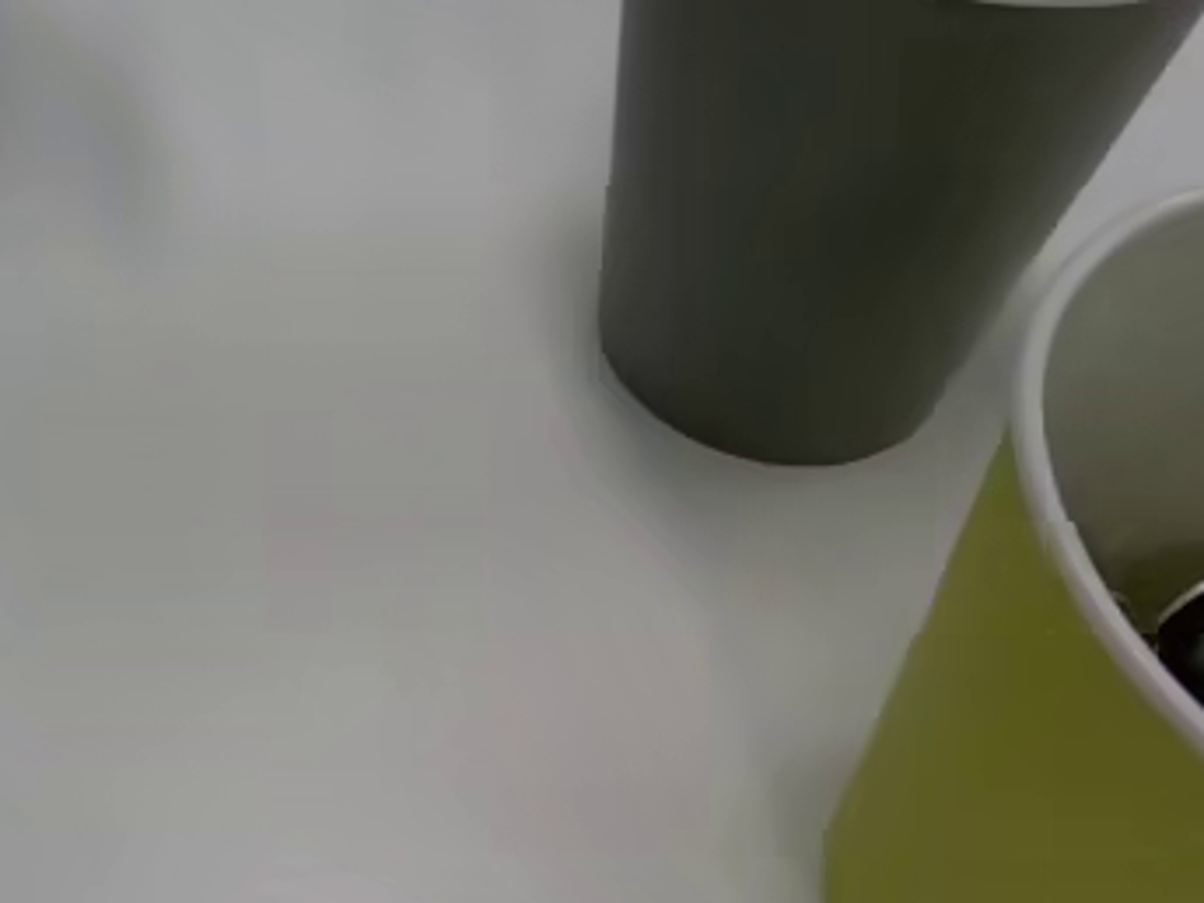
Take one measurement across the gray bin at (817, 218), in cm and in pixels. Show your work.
Physical size ≈ 17.1 cm
Edge pixels: (622, 51), (1164, 71)
Apparent size = √((1164 - 622)² + (71 - 51)²) = 542 px
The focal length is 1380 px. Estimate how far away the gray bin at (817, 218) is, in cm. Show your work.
Depth = focal length × physical size / apparent size = 1380 × 17.1 / 542 = 43.5 cm
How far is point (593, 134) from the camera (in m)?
0.681
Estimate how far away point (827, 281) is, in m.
0.476
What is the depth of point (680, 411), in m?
0.567
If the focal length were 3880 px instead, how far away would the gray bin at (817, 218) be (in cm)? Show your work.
Depth = focal length × physical size / apparent size = 3880 × 17.1 / 542 = 122.4 cm
